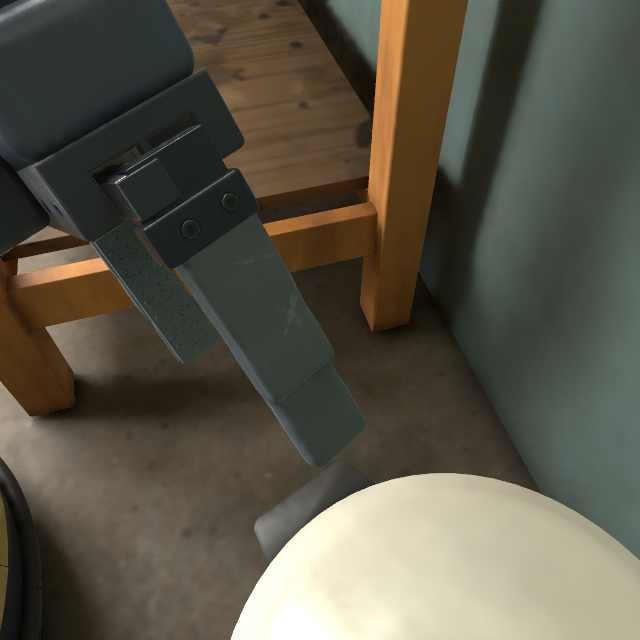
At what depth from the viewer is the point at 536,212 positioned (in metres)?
0.57

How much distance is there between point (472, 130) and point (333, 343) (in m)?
0.35

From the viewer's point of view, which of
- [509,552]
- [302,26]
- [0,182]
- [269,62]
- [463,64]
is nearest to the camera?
[0,182]

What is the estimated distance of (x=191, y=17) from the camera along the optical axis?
0.97 metres

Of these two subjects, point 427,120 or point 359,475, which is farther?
point 427,120

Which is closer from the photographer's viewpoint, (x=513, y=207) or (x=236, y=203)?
(x=236, y=203)

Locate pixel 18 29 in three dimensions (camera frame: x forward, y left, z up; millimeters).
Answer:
(114, 60, 58)

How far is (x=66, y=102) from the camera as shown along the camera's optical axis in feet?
0.40

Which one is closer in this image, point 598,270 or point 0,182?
point 0,182

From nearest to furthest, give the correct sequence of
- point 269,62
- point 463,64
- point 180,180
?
point 180,180 → point 463,64 → point 269,62

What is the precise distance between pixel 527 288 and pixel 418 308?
0.891 feet

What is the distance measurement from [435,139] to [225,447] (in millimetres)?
454

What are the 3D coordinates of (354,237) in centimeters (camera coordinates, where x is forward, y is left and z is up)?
(71.2, -4.3, 10.3)

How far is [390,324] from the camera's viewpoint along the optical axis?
84.9 centimetres

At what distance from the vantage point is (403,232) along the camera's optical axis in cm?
70.4

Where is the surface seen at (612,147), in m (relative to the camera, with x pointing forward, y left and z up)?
(0.452, -0.232, 0.137)

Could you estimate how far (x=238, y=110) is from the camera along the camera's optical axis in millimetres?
797

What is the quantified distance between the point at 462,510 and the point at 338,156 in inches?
20.72

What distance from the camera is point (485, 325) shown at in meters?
0.74

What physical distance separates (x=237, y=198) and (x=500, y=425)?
701 mm

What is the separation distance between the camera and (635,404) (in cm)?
49.6

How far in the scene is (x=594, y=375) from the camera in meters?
0.54

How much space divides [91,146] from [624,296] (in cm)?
46.7
